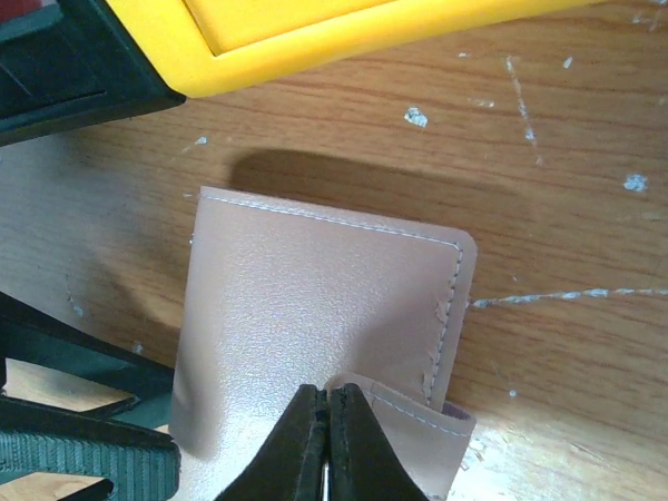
estimated depth of the surface at (117, 469) ... 4 inches
the surface at (229, 390) range from camera ... 5 inches
lens-to-surface at (611, 108) distance ... 4 inches
camera-to-surface at (278, 96) distance ... 5 inches
distance from camera to the surface at (310, 274) ... 4 inches
the surface at (91, 277) or the surface at (328, 108) farther away ... The surface at (91, 277)
dist the surface at (229, 390) to the surface at (278, 96) ... 3 inches
